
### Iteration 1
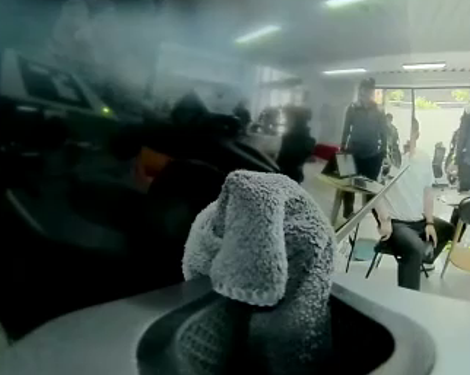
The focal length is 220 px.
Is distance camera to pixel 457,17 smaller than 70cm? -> No.
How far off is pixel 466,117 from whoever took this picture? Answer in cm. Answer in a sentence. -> From the viewpoint of this photo, pixel 466,117 is 136cm away.
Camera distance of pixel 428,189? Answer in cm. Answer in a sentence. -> In camera coordinates, pixel 428,189 has a depth of 126cm.

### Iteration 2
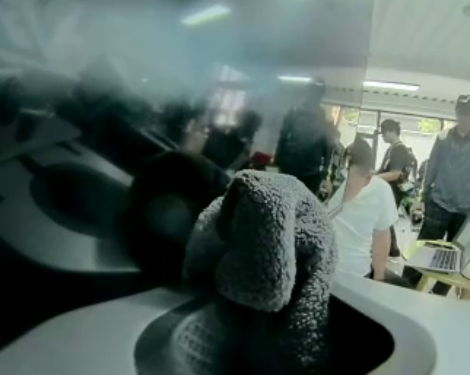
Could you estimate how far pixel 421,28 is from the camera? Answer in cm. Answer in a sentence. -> Pixel 421,28 lies at roughly 180cm from the camera.

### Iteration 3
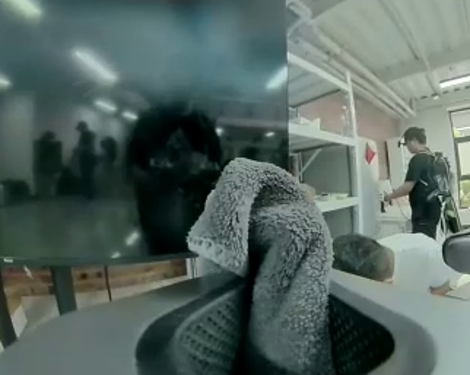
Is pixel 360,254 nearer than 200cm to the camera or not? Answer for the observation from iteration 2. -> Yes.
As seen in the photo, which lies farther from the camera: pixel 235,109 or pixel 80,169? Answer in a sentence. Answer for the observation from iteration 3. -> Comparing pixel 235,109 with pixel 80,169, the object at greater depth is pixel 235,109.
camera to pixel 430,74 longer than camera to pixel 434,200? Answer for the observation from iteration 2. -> Yes.
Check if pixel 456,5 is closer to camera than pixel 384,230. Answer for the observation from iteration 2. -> No.
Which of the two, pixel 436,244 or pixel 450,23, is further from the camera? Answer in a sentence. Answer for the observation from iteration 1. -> Seen from the camera, of pixel 436,244 and pixel 450,23 the further one is pixel 450,23.
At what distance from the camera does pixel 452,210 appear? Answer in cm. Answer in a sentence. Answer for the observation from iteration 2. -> Measured from the camera, pixel 452,210 is 119cm away.
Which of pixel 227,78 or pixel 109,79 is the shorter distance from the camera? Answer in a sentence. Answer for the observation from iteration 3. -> From the camera's viewpoint, the closer of pixel 227,78 and pixel 109,79 is pixel 109,79.
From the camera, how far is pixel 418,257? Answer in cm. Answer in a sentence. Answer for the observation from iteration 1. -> The scene depth at pixel 418,257 is 112cm.
